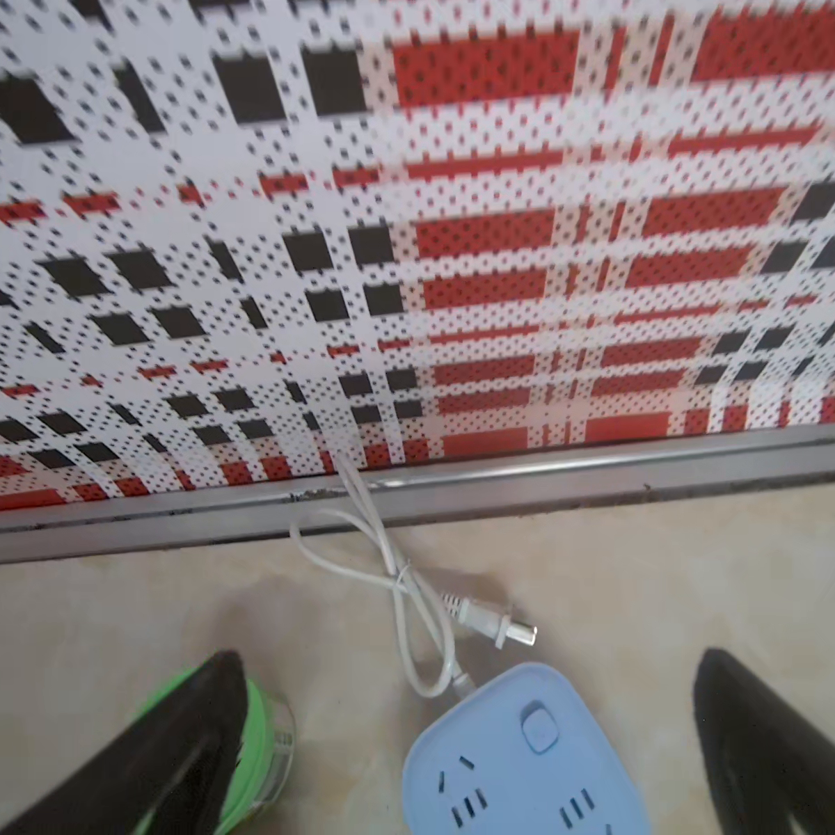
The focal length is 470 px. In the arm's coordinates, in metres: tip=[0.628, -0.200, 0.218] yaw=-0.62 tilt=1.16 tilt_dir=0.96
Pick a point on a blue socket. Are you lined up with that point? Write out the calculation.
Blue socket: at (520, 759)
Spot straight below the gripper: (477, 767)
Error right in the picture ≈ 0.021 m
Error up in the picture ≈ 0.004 m
Picture right, in the arm's axes = (cos(yaw), sin(yaw)) = (cos(-0.62), sin(-0.62)) = (0.814, -0.581)
Picture up, in the arm's axes = (-sin(yaw), cos(yaw)) = (0.581, 0.814)
Move = error right × picture right + error up × picture up = 0.021 × (0.814, -0.581) + 0.004 × (0.581, 0.814) = (0.019, -0.009) m
Goal = tip + move = (0.628, -0.200) + (0.019, -0.009) = (0.647, -0.209) m
Length of the move = √(0.019² + (-0.009)²) = 0.021 m
Lined up (within 0.02 m)? 0.021 ≥ 0.02, so no
